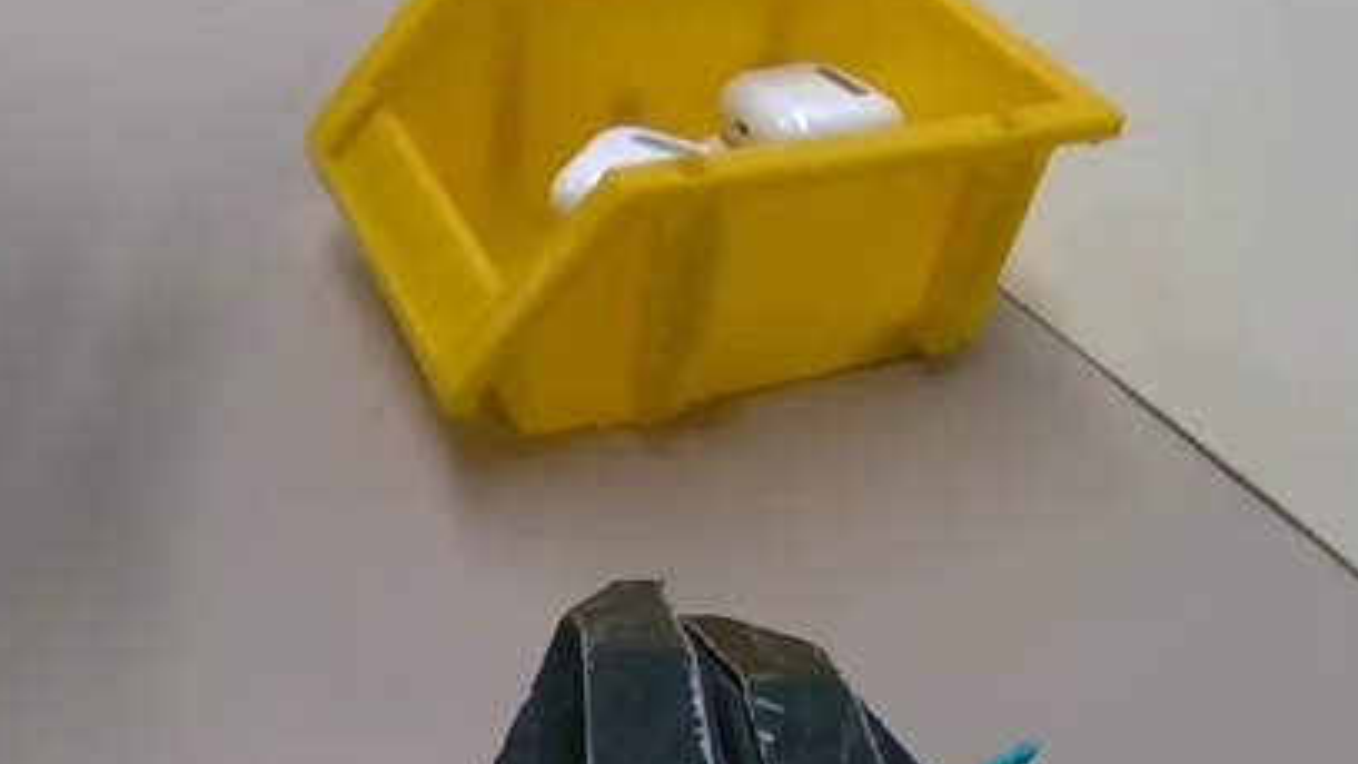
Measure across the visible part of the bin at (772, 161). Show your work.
Actual size: about 19.1 cm
Opposite edges: (346, 215), (1117, 118)
Apparent size = sqrt((1117 - 346)^2 + (215 - 118)^2) = 777 px
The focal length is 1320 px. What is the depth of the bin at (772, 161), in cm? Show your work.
Distance = focal length * actual size / apparent size = 1320 * 19.1 / 777 = 32.4 cm
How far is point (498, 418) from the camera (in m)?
0.322
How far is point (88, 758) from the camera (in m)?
0.246
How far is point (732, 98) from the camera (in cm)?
36.1
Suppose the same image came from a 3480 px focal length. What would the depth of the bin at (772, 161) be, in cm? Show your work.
Distance = focal length * actual size / apparent size = 3480 * 19.1 / 777 = 85.5 cm
